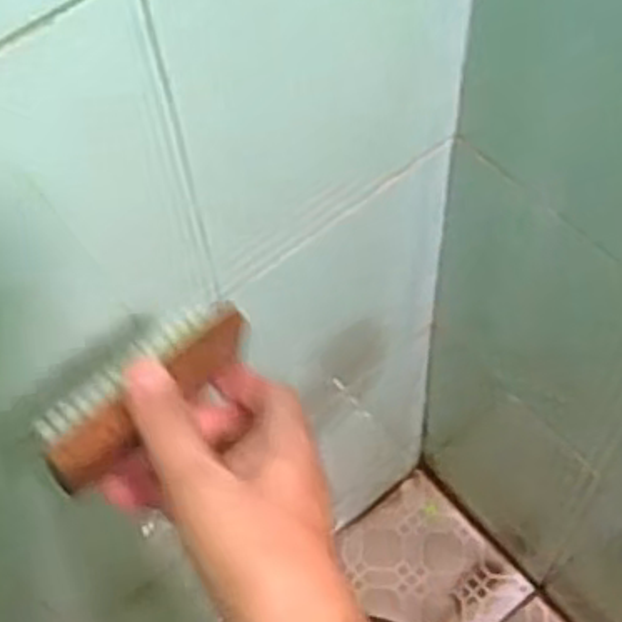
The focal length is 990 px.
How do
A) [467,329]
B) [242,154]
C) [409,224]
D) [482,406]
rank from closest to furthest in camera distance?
[242,154] → [409,224] → [467,329] → [482,406]

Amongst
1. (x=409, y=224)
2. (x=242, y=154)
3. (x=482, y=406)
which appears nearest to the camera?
(x=242, y=154)

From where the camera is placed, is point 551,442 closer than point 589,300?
No

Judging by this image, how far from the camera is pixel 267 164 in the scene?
21.91 inches

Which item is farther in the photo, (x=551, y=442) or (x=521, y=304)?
(x=551, y=442)

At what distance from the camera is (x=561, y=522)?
0.956 metres

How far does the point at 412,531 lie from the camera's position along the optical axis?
3.808 ft

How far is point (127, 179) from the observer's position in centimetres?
48.2

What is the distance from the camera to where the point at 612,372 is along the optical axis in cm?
70.0

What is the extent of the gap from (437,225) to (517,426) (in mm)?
231

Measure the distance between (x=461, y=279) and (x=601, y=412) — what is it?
155 millimetres

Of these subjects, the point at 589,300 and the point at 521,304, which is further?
the point at 521,304

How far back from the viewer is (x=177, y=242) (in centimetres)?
55.0

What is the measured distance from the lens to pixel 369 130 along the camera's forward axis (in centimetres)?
60.2

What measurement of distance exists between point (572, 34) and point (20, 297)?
0.322 m

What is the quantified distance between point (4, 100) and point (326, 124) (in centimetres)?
21.4

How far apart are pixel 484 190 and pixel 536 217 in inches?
2.03

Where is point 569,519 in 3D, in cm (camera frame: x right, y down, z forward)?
(24.8, 20.0, 93.5)

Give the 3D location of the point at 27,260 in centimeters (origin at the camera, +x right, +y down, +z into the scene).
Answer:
(-13.4, -2.3, 47.1)

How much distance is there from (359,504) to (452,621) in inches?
6.66

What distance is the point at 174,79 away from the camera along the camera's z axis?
0.460m

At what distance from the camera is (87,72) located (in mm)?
419

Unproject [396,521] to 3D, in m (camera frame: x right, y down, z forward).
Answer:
(0.101, 0.250, 1.167)
